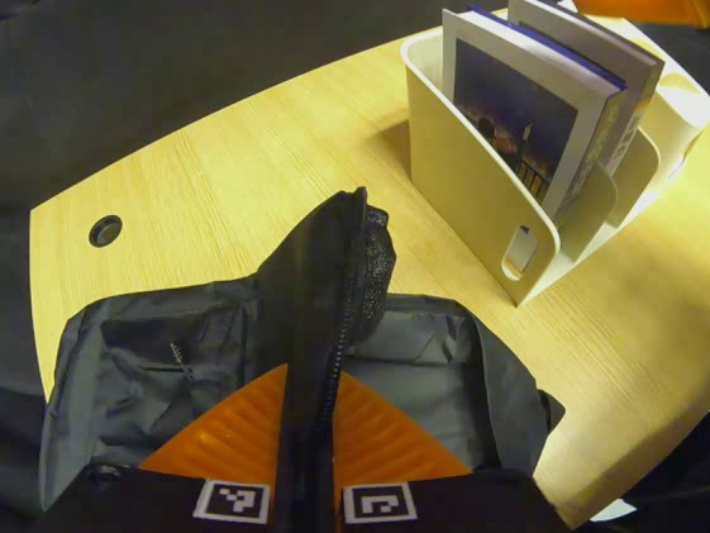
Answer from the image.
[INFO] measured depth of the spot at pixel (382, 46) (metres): 0.629
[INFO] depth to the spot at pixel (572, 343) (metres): 0.362
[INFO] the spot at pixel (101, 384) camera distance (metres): 0.307
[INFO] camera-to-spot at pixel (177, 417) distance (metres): 0.297
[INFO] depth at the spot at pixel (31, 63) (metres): 0.318
